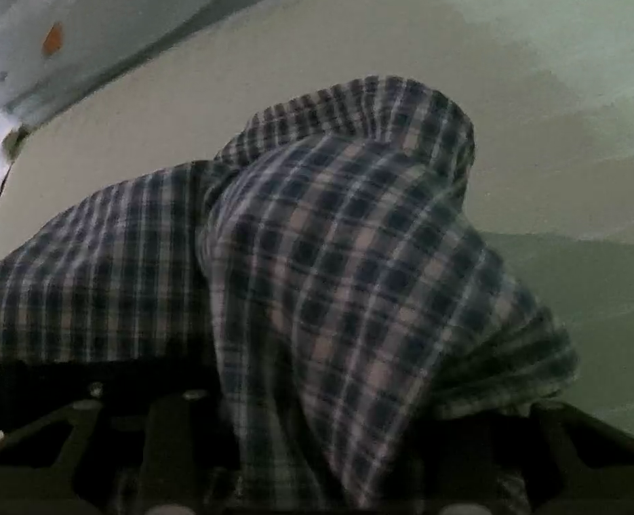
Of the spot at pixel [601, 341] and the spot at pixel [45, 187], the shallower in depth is the spot at pixel [601, 341].
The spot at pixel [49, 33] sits 0.52 m from the camera.
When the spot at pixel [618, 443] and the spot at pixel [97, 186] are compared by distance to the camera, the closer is the spot at pixel [618, 443].
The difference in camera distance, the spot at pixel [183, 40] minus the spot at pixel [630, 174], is 0.34 m.
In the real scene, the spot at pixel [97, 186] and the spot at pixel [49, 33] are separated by 0.24 m, point to point.
